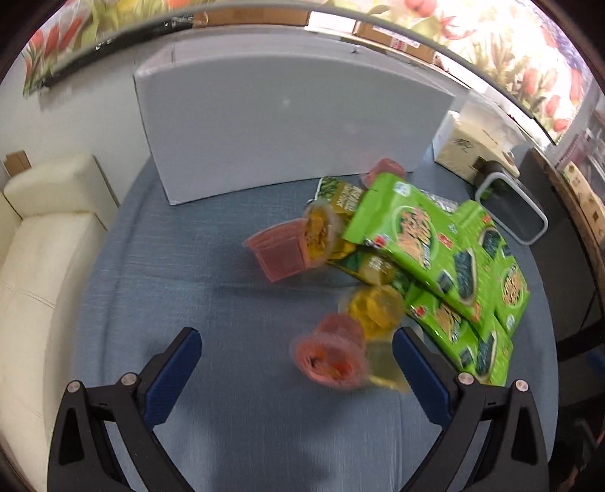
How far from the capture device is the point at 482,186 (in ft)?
0.77

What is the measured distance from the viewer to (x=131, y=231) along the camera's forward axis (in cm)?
16.4

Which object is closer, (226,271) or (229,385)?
(229,385)

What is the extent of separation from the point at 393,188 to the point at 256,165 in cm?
11.1

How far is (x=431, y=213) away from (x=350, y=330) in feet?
0.37

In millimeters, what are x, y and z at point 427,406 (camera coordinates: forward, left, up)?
(67, -50, -56)

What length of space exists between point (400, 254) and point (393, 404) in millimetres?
104

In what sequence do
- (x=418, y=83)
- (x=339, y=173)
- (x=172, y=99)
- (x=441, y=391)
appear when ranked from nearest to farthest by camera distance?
1. (x=441, y=391)
2. (x=172, y=99)
3. (x=418, y=83)
4. (x=339, y=173)

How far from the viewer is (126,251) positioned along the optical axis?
0.15 m

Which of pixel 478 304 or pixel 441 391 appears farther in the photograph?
pixel 478 304

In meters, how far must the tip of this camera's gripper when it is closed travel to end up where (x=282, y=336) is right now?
0.02

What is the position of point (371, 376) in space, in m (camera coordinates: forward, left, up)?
(0.132, -0.047, -0.074)

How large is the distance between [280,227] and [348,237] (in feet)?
0.14

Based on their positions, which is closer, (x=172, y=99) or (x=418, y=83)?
(x=172, y=99)

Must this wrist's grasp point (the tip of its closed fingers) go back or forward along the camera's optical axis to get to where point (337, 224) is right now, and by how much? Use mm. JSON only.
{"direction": "forward", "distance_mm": 21}

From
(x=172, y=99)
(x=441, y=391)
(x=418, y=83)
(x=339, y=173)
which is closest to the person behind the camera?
(x=441, y=391)

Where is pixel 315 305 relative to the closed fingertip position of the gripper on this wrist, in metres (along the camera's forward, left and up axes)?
(0.028, -0.011, 0.004)

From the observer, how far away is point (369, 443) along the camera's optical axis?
11.4cm

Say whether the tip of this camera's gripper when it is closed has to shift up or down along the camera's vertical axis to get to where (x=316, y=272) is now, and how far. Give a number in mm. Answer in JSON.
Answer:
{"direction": "up", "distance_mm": 26}

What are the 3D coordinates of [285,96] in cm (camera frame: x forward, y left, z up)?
(13.0, 0.9, 11.3)

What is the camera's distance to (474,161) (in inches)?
9.87

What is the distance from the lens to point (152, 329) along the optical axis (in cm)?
13.2

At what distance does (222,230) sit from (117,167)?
591 mm

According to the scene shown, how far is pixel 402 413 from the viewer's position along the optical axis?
4.97 inches

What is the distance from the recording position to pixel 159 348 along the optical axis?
0.13 m

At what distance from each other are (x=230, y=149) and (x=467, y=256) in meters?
0.21

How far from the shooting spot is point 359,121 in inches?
6.64
